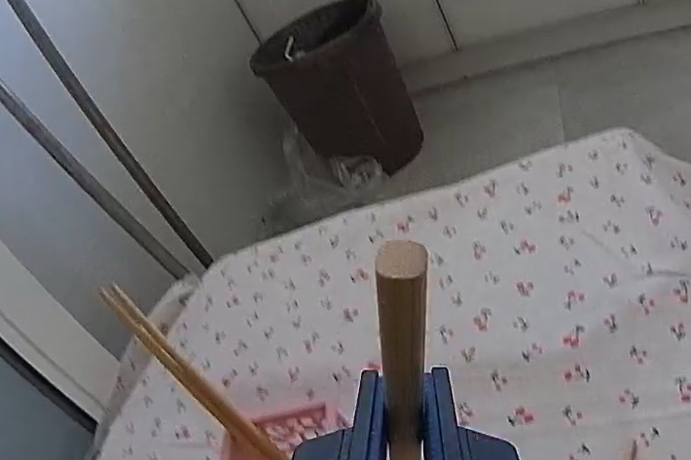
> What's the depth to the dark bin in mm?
Close to 963 millimetres.
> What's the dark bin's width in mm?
About 215 millimetres.
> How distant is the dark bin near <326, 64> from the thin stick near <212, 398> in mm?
Just about 742 millimetres.
